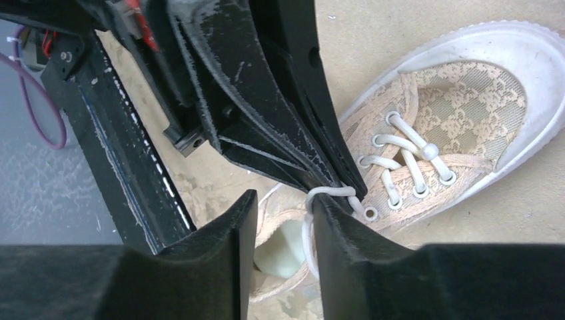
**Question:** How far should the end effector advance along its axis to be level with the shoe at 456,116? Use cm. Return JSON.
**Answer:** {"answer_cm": 4.7}

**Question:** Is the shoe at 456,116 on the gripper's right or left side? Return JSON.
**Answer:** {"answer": "right"}

